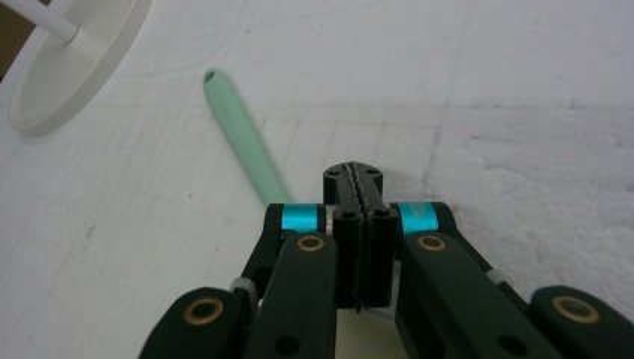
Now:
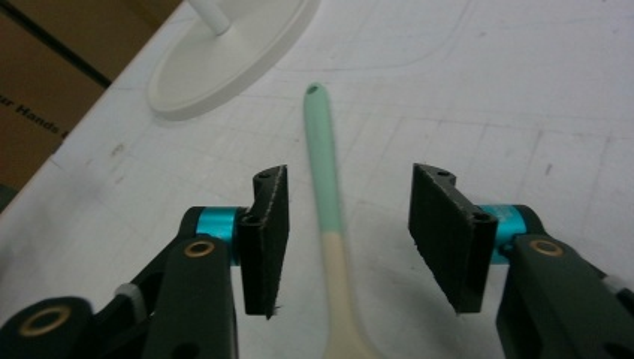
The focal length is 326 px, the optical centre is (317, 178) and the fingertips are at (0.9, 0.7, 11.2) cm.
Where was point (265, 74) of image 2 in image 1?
[106, 81]
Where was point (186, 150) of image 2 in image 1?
[44, 166]
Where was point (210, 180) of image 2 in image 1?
[59, 193]
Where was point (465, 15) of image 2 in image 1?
[242, 13]
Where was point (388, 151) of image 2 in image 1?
[176, 150]
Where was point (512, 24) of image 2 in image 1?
[267, 21]
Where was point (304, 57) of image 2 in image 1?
[135, 62]
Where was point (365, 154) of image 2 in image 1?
[162, 155]
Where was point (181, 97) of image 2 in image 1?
[36, 114]
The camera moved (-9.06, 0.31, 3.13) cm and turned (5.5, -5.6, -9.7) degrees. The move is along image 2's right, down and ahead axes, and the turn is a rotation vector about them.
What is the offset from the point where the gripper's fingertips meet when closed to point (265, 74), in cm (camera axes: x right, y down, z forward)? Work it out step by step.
In image 1: (106, 81)
Lens distortion: small
With the camera's turn undone = (106, 81) rotated by (-5.5, 5.6, 9.7) degrees = (168, 90)
Disparity in x = 168 - 265 = -97 px
Pixels from centre = 168 - 317 = -149 px
Depth = (focal length * move right - pixels from centre * move ahead) / disparity = (326 * (-9.06) - (-149) * 3.13) / (-97) = (-2953.56 - (-466.37)) / (-97) = -2487.19 / (-97) = 25.6 cm
Right of the camera = (x - centre x) * depth / focal length = (265 - 317) * 25.6 / 326 = -4.1 cm
Down from the camera = (y - centre y) * depth / focal length = (74 - 178) * 25.6 / 326 = -8.2 cm
Offset = (right, down, depth) - fingertips = (-4.1, -8.2, 25.6) - (0.9, 0.7, 11.2) = (-5.0, -8.9, 14.4) cm
Is that point where the fingertips would close? no
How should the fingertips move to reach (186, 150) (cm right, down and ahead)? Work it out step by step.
In image 1: (44, 166)
Lens distortion: small
With the camera's turn undone = (44, 166) rotated by (-5.5, 5.6, 9.7) degrees = (98, 157)
Disparity in x = 98 - 186 = -88 px
Pixels from centre = 98 - 317 = -219 px
Depth = (focal length * move right - pixels from centre * move ahead) / disparity = (326 * (-9.06) - (-219) * 3.13) / (-88) = (-2953.56 - (-685.47)) / (-88) = -2268.09 / (-88) = 25.8 cm
Right of the camera = (x - centre x) * depth / focal length = (186 - 317) * 25.8 / 326 = -10.4 cm
Down from the camera = (y - centre y) * depth / focal length = (150 - 178) * 25.8 / 326 = -2.2 cm
Offset = (right, down, depth) - fingertips = (-10.4, -2.2, 25.8) - (0.9, 0.7, 11.2) = (-11.3, -2.9, 14.6) cm
Is that point where the fingertips would close? no
